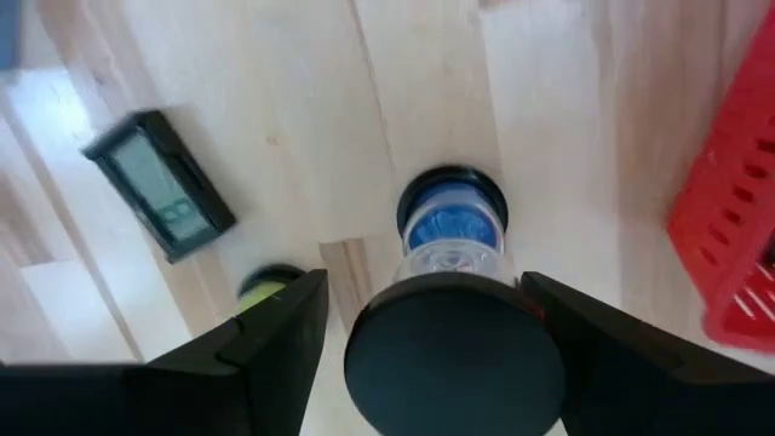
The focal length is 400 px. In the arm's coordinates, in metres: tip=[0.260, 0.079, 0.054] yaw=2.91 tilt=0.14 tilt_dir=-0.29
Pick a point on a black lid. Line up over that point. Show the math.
Black lid: at (455, 373)
Where the gripper would land: (426, 288)
Error right in the picture ≈ 0.007 m
Error up in the picture ≈ 0.005 m (as if seen from straight overhead; perspective puts the point's pixel below the landing spot)
Picture right, in the arm's axes = (cos(yaw), sin(yaw)) = (cos(2.91), sin(2.91)) = (-0.973, 0.230)
Picture up, in the arm's axes = (-sin(yaw), cos(yaw)) = (-0.230, -0.973)
Move = error right × picture right + error up × picture up = 0.007 × (-0.973, 0.230) + 0.005 × (-0.230, -0.973) = (-0.008, -0.003) m
New position = tip + move = (0.260, 0.079) + (-0.008, -0.003) = (0.252, 0.076) m
Distance to move = √((-0.008)² + (-0.003)²) = 0.009 m
Lined up to begin with (within 0.02 m)? 0.009 < 0.02, so yes
